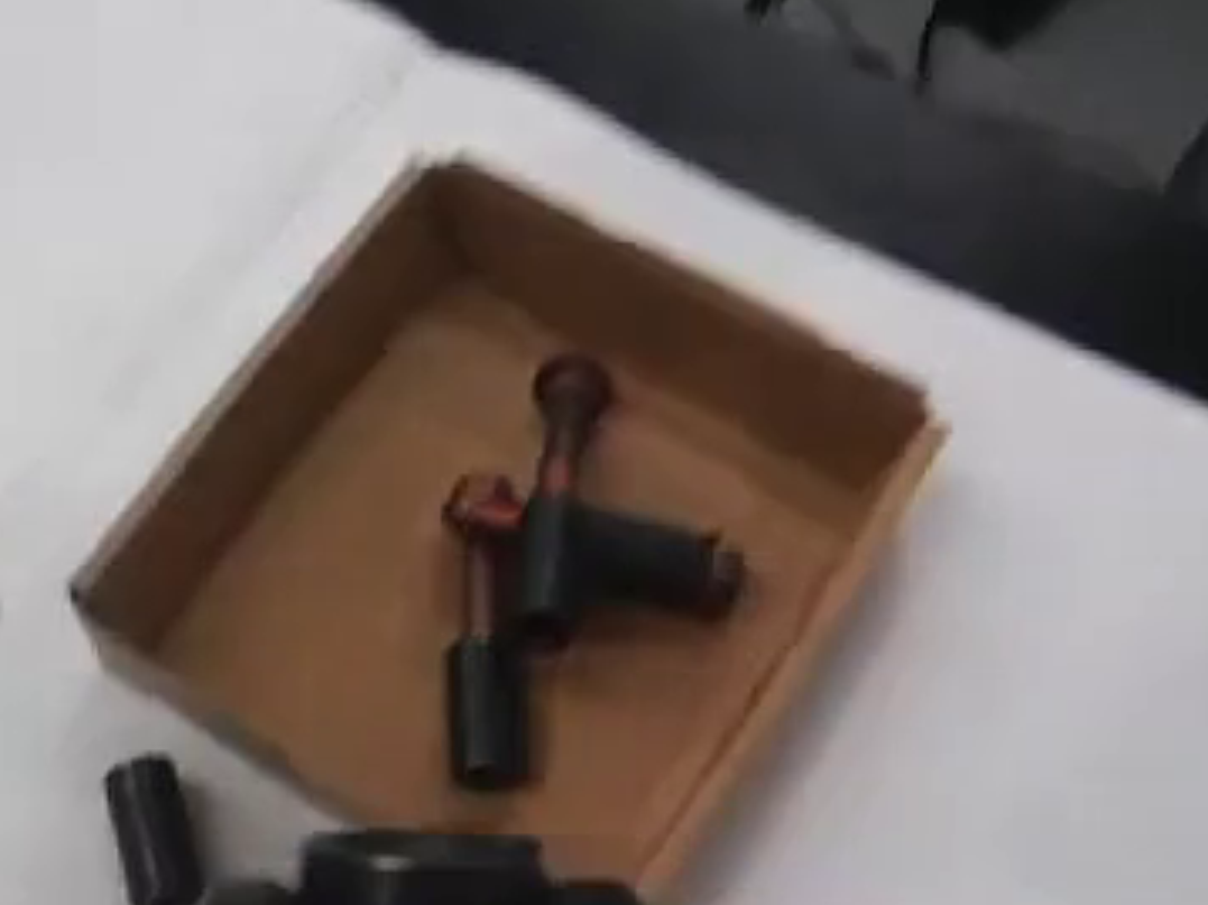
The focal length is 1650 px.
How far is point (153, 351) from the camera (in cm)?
45.8
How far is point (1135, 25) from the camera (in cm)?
142.1
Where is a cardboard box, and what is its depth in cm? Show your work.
Position in the image: (274, 587)
Edge pixels: (239, 371), (792, 698)
Span in the image = √((792 − 239)² + (698 − 371)²) = 642 px
Actual span ≈ 15.3 cm
Distance from the camera = focal length × actual span ÷ span in the image = 1650 × 15.3 ÷ 642 = 39.3 cm
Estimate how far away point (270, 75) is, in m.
0.499
